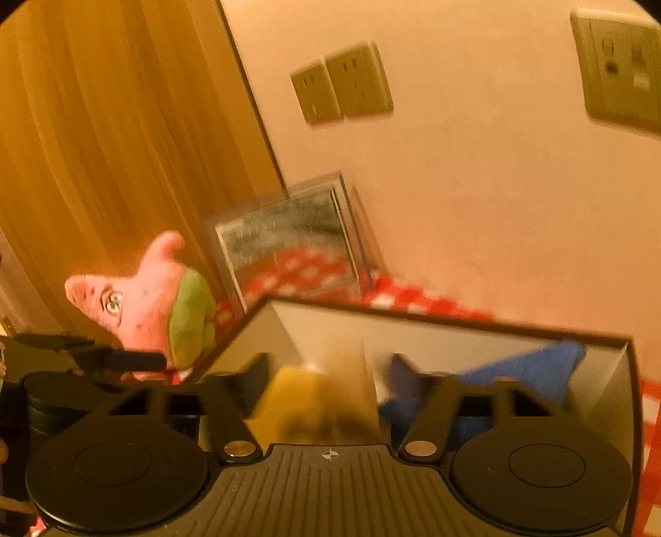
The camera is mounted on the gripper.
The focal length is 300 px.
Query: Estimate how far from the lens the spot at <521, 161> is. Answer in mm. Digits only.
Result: 222
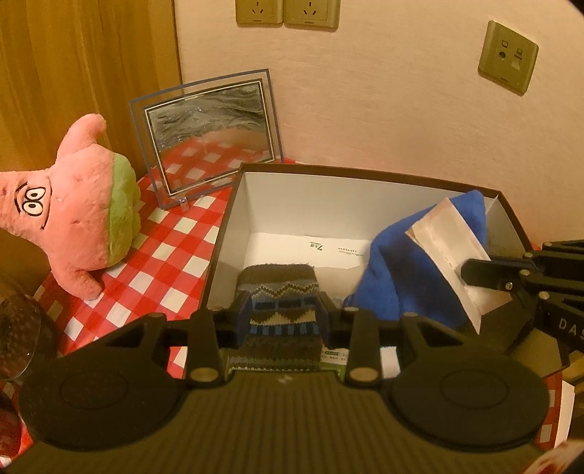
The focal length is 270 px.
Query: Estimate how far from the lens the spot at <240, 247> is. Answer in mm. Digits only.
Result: 308
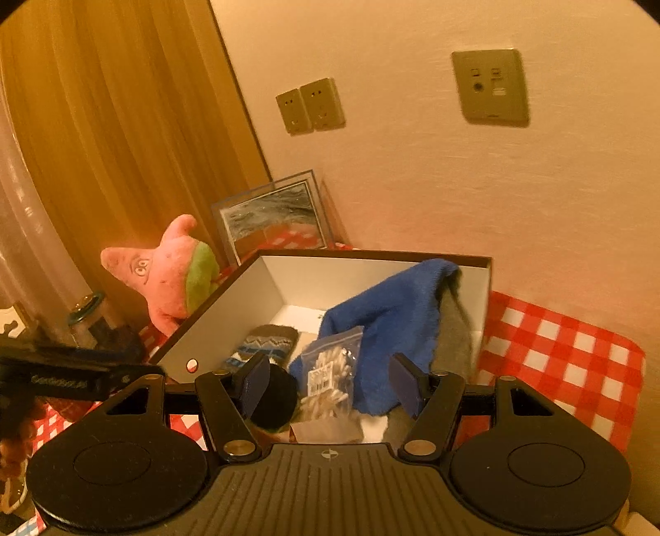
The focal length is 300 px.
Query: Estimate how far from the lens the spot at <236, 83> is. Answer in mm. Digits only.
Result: 578
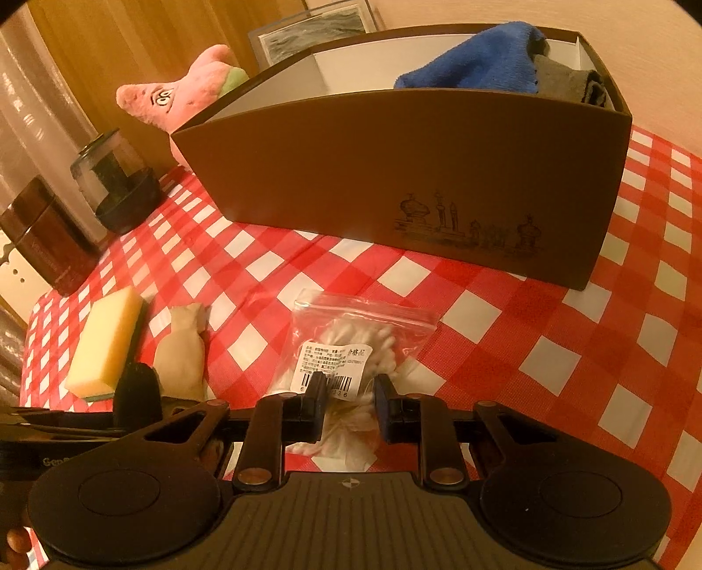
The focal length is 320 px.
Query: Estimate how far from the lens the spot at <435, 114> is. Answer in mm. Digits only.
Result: 128
